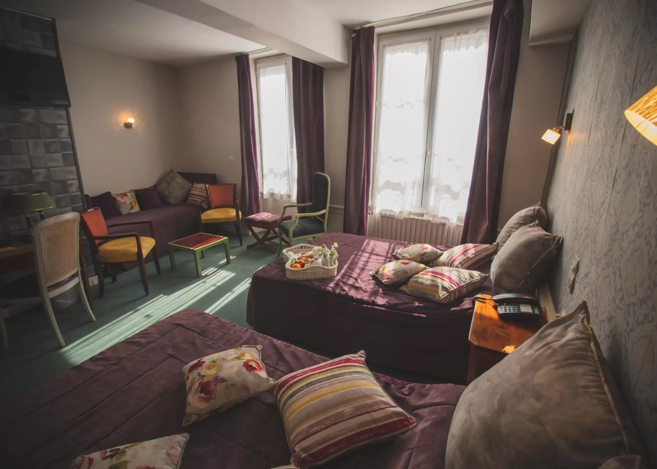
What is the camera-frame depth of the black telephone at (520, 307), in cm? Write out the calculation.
Edges: (495, 308), (541, 308)
Real size parallel to the image plane ≈ 22.6 cm
Apparent size = 541 − 495 = 46 px
Focal length ≈ 320 px
Distance = focal length × real size ÷ apparent size = 320 × 22.6 ÷ 46 = 157.2 cm
